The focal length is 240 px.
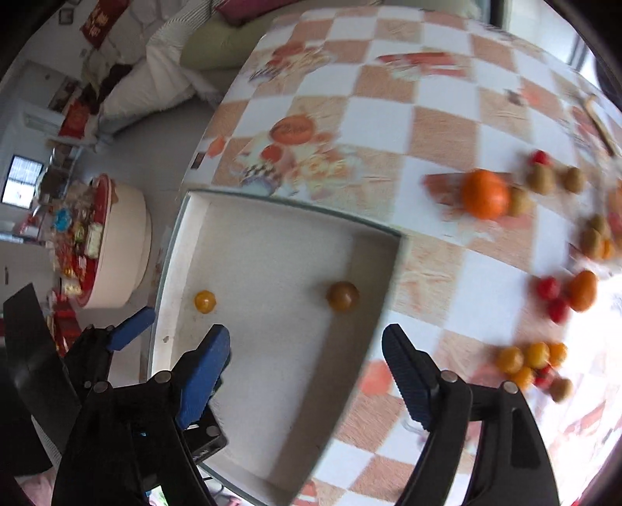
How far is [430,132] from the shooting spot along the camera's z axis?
0.556 feet

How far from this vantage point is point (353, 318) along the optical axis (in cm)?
17.7

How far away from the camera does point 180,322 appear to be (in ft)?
0.78

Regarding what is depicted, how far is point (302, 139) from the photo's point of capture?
21.3 centimetres

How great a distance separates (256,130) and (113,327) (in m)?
0.25

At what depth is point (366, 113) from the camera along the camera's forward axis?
193 mm

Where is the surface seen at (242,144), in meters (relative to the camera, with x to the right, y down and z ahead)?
(-0.072, -0.137, 0.241)

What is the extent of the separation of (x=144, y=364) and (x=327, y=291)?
29.3 centimetres

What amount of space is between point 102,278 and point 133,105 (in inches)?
44.16

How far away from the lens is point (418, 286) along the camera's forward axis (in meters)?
0.17

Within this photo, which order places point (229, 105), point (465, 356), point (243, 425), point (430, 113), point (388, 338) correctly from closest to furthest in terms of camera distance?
point (388, 338), point (465, 356), point (430, 113), point (243, 425), point (229, 105)

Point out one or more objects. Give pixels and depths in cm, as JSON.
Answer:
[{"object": "tray", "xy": [295, 208], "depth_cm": 18.0}, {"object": "brown tomato", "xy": [343, 296], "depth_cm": 17.1}, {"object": "yellow tomato", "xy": [205, 301], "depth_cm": 20.6}]

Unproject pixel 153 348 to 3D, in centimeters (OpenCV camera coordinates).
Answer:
(-16.9, 9.2, 21.5)

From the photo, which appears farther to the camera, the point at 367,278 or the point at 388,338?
the point at 367,278

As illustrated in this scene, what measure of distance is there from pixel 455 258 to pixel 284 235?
0.468ft

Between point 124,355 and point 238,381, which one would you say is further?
point 124,355

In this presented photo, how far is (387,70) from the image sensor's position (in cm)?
18.8

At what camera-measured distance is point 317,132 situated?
20.9 centimetres
